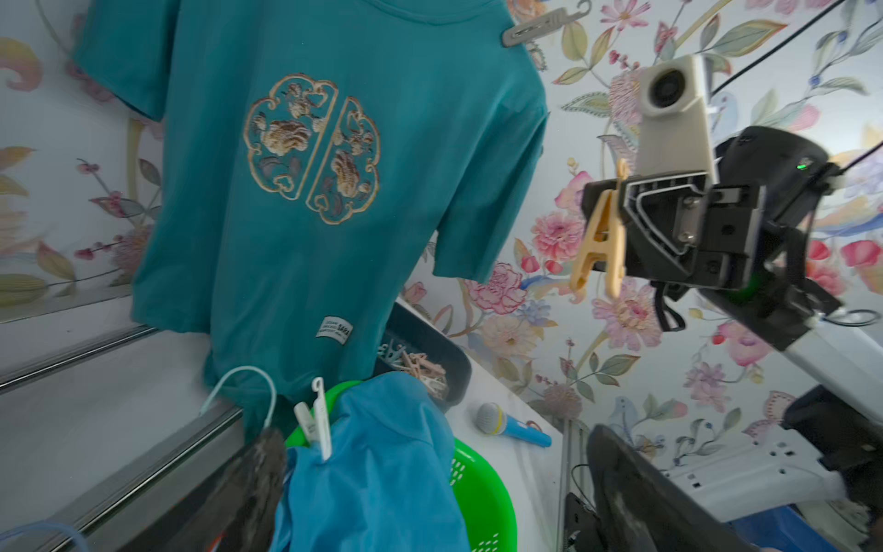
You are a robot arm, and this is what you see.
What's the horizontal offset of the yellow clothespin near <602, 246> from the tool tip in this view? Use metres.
About 0.104 metres to the right, I think.

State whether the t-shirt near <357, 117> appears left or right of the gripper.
Looks like left.

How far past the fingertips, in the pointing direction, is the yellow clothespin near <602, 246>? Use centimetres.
Looks like 11.7 centimetres.

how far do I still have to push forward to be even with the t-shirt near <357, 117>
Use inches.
That'd be 11.6 inches.

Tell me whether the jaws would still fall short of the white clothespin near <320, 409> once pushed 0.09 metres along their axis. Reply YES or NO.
YES

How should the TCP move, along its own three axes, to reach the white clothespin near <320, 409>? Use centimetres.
Move 11.7 centimetres to the left, 17.0 centimetres down and 15.6 centimetres forward.

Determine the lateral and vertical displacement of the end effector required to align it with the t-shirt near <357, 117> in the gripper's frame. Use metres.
In the gripper's own frame, pointing the fingers straight at the t-shirt near <357, 117> calls for a shift of 0.084 metres to the left and 0.074 metres up.

